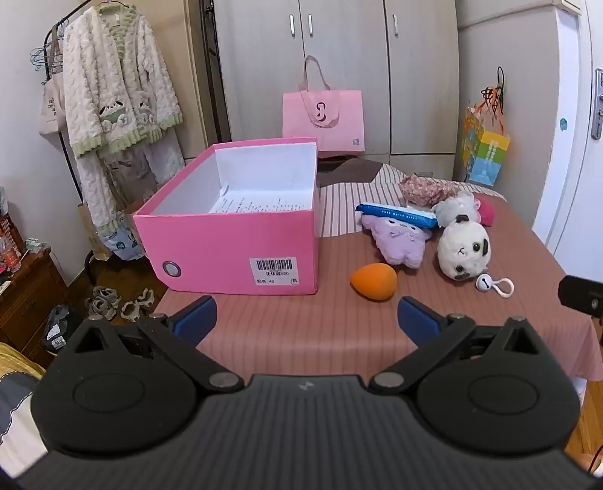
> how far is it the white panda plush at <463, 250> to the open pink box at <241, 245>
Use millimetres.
242 mm.
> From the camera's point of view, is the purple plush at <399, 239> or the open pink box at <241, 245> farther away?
The purple plush.
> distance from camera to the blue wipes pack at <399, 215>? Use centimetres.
37.6 cm.
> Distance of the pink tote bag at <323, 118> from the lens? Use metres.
1.012 m.
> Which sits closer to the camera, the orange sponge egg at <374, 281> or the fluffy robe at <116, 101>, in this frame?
The orange sponge egg.
